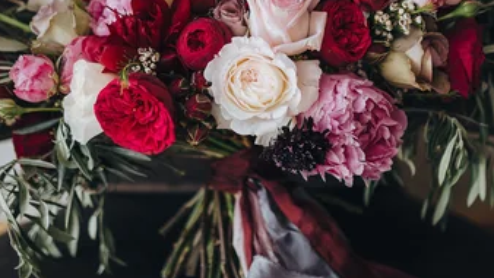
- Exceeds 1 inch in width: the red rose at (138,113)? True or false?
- true
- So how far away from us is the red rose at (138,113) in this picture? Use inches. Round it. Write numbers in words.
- twenty-nine inches
